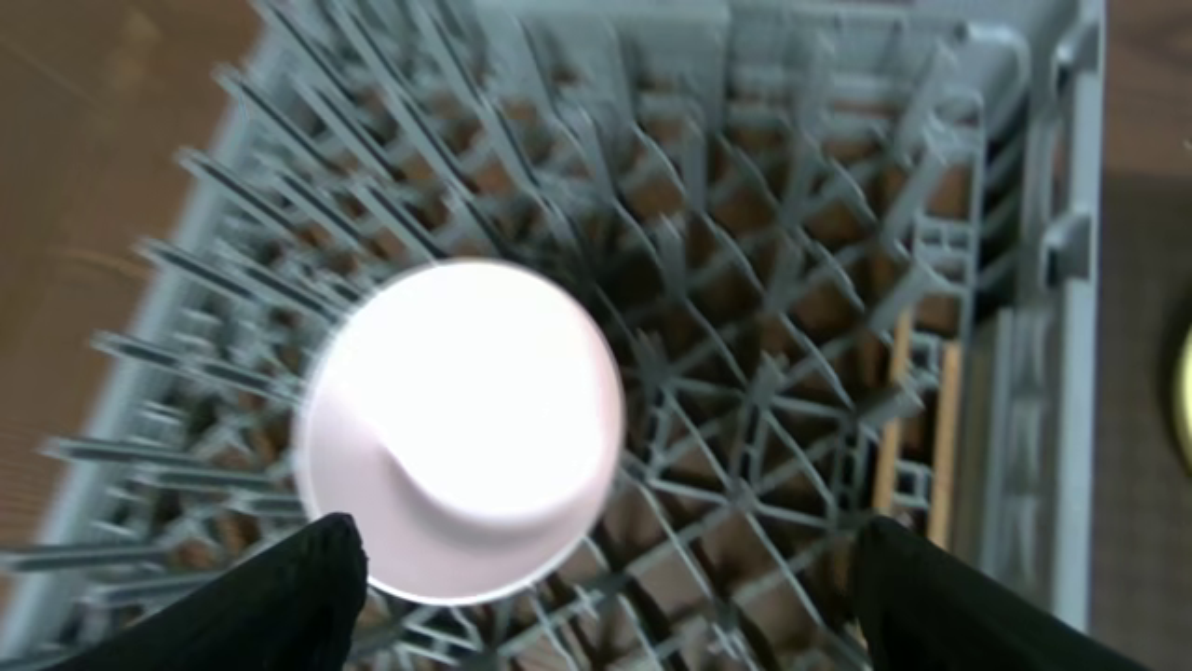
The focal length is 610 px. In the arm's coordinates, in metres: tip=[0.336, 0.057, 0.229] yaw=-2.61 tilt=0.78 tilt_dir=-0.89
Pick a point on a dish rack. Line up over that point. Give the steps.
Dish rack: at (792, 176)
Going straight down, the gripper lands at: (658, 538)
Error right in the picture ≈ 0.082 m
Error up in the picture ≈ 0.201 m
Picture right, in the arm's axes = (cos(yaw), sin(yaw)) = (cos(-2.61), sin(-2.61)) = (-0.862, -0.507)
Picture up, in the arm's axes = (-sin(yaw), cos(yaw)) = (0.507, -0.862)
Move = error right × picture right + error up × picture up = 0.082 × (-0.862, -0.507) + 0.201 × (0.507, -0.862) = (0.031, -0.215) m
Goal = tip + move = (0.336, 0.057) + (0.031, -0.215) = (0.367, -0.158) m
Length of the move = √(0.031² + (-0.215)²) = 0.217 m
Lined up before the move (within 0.02 m)? 0.217 ≥ 0.02, so no
